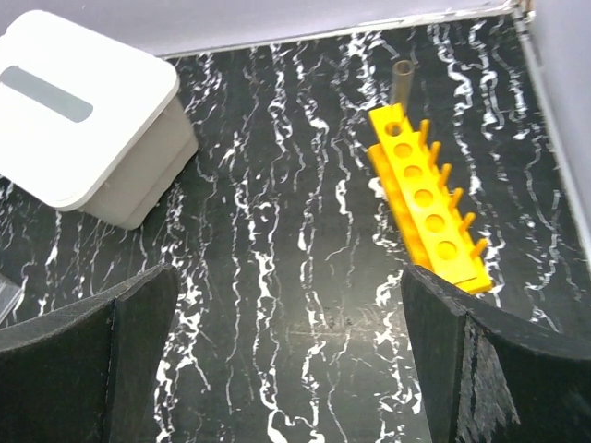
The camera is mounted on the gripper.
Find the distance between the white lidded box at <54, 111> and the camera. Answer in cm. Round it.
49 centimetres
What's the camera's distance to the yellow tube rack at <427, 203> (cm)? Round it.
44 centimetres
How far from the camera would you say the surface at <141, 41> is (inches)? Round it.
28 inches
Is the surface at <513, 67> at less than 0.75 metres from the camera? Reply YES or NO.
YES
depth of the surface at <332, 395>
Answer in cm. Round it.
46 centimetres
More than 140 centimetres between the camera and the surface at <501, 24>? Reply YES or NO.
NO
